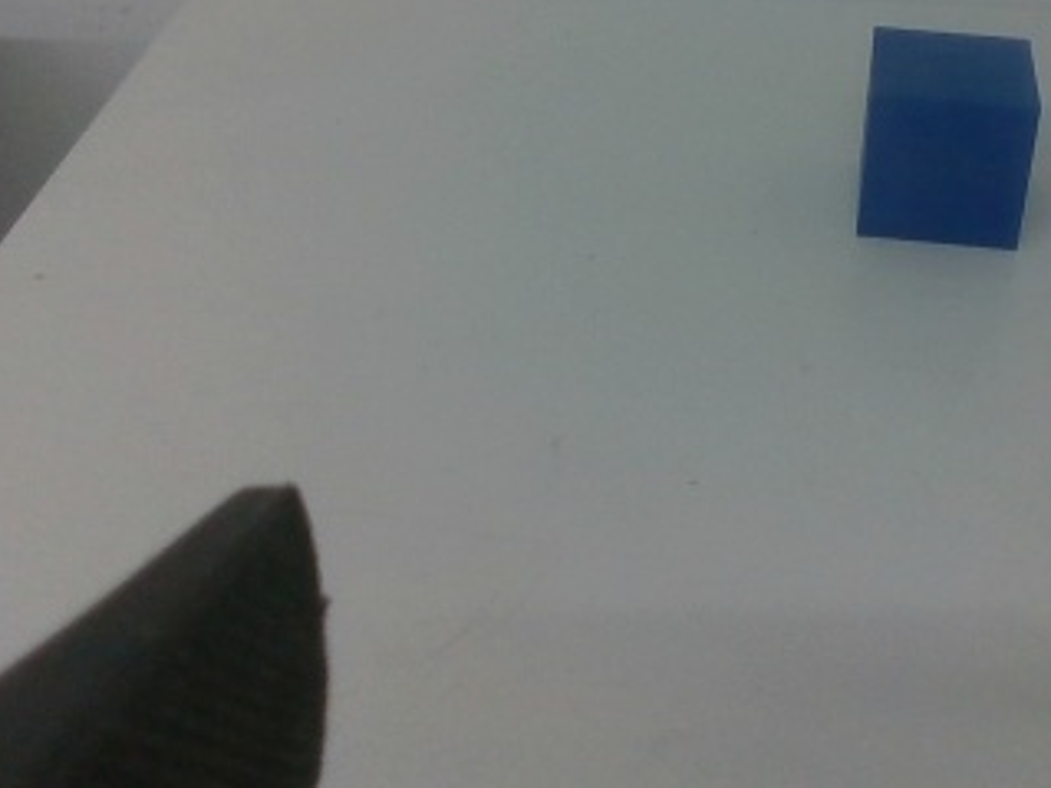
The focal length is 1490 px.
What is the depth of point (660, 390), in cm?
40.4
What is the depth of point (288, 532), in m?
0.108
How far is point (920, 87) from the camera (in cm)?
44.5
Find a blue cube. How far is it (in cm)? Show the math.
Position in the image: (953, 84)
Edges: (941, 242), (960, 36)
Apparent span = √((960 - 941)² + (242 - 36)²) = 207 px
True span ≈ 6.6 cm
Depth = focal length × true span / apparent span = 1490 × 6.6 / 207 = 47.5 cm
